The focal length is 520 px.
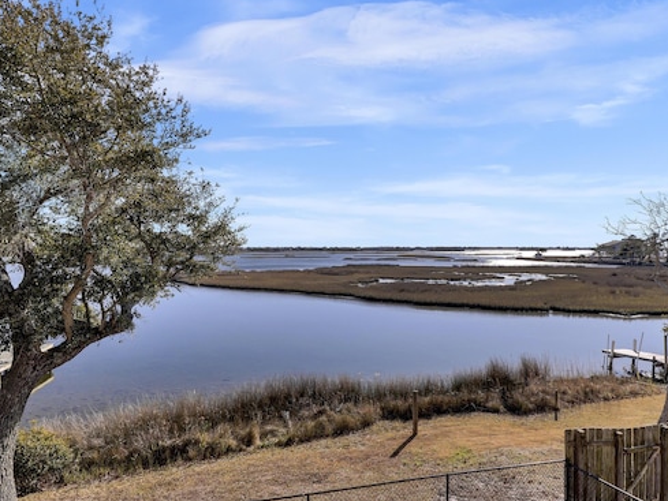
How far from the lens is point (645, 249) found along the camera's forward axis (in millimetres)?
16681

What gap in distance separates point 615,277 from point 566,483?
80303mm

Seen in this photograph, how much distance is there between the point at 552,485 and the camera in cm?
1219

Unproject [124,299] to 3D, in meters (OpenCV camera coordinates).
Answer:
(-5.03, 1.18, 12.21)

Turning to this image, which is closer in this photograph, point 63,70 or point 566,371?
point 63,70

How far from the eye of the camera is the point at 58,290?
1137 centimetres

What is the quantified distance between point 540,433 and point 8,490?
14978 millimetres

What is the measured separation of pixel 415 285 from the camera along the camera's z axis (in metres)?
68.8

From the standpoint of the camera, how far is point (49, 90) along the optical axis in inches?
378

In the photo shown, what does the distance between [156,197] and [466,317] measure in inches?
1514

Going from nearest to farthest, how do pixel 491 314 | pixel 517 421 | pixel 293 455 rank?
pixel 293 455, pixel 517 421, pixel 491 314

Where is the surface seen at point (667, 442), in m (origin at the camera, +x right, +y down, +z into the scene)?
(6.46, 3.74, 10.47)

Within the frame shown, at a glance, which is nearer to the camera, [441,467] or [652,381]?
[441,467]

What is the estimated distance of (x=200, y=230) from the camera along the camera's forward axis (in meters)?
13.4

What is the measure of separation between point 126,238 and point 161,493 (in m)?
6.22

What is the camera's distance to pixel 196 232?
13.3 meters

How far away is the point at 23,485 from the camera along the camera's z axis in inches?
523

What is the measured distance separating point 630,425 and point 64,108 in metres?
18.4

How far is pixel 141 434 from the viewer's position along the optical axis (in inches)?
636

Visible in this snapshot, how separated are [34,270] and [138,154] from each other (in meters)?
3.64

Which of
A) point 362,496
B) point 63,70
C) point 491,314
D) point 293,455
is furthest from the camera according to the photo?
point 491,314

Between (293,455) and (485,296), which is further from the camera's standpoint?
(485,296)

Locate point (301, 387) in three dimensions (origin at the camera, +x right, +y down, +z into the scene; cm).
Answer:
(-137, 562, 2131)
